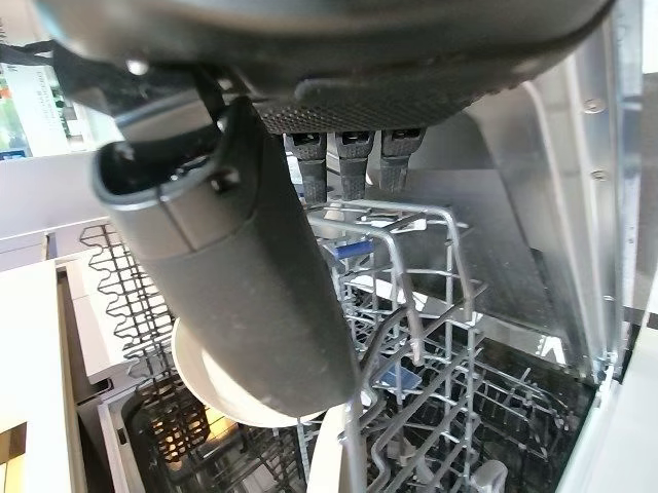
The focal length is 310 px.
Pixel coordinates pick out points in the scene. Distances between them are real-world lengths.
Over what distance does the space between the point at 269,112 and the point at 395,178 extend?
0.095 metres

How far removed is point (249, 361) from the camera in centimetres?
7.2

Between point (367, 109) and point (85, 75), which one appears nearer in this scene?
point (85, 75)

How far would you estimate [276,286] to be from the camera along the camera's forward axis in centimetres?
6.3

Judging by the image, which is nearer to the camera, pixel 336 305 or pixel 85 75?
pixel 85 75

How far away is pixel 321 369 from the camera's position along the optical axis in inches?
3.20

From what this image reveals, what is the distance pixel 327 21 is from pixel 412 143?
0.092 meters

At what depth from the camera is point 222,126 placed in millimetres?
50

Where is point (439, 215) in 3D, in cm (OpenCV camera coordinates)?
(7.5, -2.8, 21.1)

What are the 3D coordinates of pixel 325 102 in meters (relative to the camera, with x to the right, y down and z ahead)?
(-0.001, -0.031, 0.062)

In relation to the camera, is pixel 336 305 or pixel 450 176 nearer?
pixel 336 305

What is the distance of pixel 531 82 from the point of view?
5.86 inches

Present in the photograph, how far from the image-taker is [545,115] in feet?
0.513

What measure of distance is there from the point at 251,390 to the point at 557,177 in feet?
0.649

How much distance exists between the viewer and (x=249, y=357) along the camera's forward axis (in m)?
0.071

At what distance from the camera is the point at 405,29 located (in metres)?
0.045

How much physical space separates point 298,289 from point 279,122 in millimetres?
40

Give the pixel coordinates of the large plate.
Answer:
[211,385]
